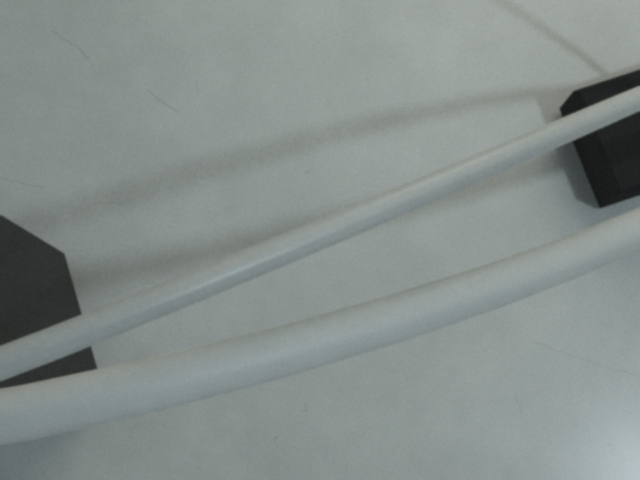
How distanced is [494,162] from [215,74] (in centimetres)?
26.8

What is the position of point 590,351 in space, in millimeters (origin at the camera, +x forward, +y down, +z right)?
(391, 49, 120)

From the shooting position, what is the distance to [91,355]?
38.4 cm

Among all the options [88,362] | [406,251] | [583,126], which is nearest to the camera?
[583,126]

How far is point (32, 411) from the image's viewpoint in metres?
0.146

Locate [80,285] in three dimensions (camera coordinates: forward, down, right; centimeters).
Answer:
(39.6, 2.0, -10.8)

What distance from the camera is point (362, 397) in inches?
15.24

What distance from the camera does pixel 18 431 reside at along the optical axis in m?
0.146

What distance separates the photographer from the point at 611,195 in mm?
383

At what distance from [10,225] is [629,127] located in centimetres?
25.8

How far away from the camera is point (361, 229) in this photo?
15.5cm

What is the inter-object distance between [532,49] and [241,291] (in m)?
0.178

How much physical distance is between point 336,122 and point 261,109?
0.036 metres

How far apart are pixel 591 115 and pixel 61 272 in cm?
26.1

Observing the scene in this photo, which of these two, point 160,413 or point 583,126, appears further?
point 160,413

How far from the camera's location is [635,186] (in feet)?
1.238

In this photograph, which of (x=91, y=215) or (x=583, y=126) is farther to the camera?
(x=91, y=215)

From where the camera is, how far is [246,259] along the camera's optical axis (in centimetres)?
14.6

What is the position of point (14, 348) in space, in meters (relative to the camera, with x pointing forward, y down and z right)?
(0.137, 0.017, -0.047)

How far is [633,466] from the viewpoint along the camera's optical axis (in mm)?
382

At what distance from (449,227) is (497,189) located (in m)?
0.029

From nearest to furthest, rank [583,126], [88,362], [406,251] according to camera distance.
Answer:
[583,126] → [88,362] → [406,251]
